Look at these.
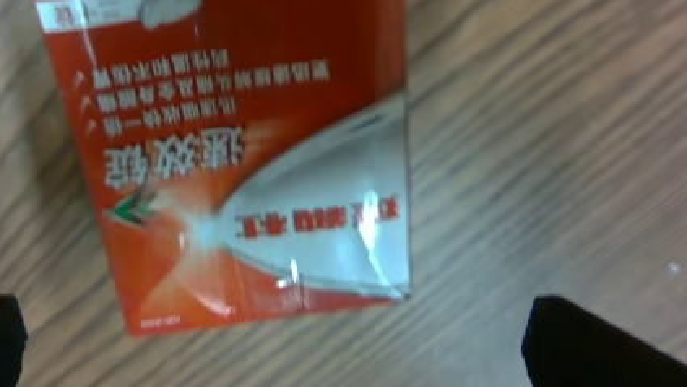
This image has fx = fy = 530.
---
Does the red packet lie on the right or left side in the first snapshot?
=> Left.
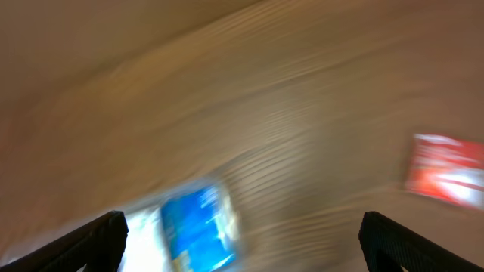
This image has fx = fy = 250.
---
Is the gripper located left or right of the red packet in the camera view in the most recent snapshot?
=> Left.
